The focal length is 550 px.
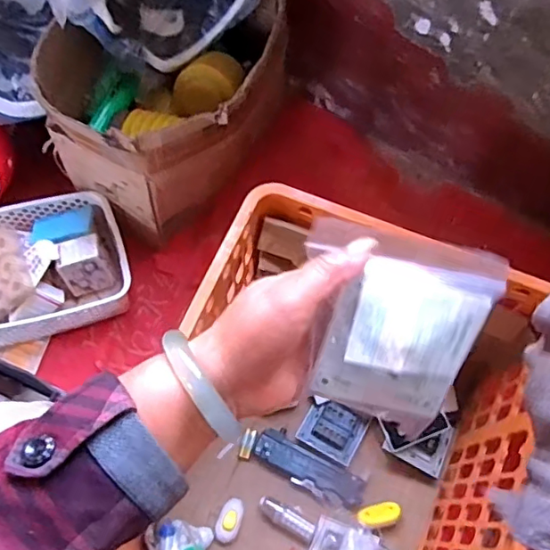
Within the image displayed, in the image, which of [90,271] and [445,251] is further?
[90,271]

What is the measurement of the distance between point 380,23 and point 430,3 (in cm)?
8.4

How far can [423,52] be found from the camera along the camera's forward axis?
85.5 centimetres

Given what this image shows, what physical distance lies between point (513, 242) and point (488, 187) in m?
0.114

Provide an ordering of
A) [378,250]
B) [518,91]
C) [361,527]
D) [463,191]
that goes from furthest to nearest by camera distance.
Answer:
[463,191]
[518,91]
[361,527]
[378,250]

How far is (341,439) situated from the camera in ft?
2.568

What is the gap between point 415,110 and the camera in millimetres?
948

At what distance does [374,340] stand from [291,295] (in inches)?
2.47

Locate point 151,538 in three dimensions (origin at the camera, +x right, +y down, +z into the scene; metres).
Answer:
(-0.161, 0.345, 0.671)

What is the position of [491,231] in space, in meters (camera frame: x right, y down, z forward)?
(0.402, -0.072, 1.044)

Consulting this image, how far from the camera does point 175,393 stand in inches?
11.41

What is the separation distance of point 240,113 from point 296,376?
531 mm

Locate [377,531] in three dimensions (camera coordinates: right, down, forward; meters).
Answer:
(0.142, 0.358, 0.721)

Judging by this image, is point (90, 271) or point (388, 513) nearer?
point (388, 513)

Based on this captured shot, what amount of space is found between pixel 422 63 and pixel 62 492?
0.804 metres

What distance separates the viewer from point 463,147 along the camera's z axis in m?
0.966

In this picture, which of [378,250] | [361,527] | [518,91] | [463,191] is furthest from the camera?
[463,191]

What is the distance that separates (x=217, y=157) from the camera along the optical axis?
2.694 feet

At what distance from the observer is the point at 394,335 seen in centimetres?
31.6

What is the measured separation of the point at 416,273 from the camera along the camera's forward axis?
31.5 cm

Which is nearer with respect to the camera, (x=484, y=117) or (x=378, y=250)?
(x=378, y=250)

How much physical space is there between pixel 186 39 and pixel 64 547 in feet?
2.435

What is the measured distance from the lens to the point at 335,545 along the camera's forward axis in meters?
0.711
